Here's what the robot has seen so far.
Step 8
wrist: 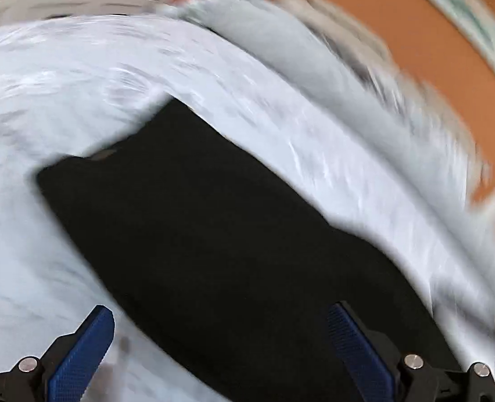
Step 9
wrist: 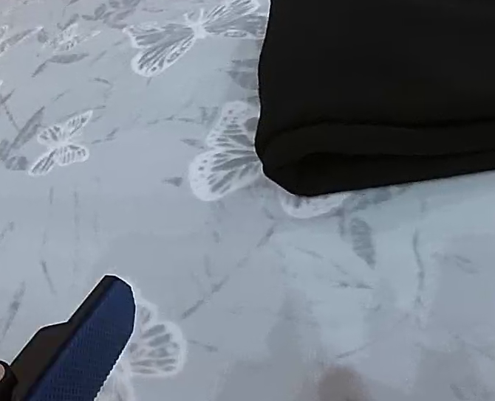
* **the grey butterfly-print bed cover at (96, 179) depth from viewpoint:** 29.3 centimeters
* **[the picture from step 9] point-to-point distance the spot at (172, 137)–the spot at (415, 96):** 16.5 centimeters
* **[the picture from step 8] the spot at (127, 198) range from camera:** 16.9 centimeters
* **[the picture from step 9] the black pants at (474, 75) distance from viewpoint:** 21.8 centimeters
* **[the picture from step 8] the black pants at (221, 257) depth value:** 17.9 centimeters
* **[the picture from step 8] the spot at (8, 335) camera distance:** 8.2 centimeters
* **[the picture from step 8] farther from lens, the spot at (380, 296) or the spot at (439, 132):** the spot at (439, 132)
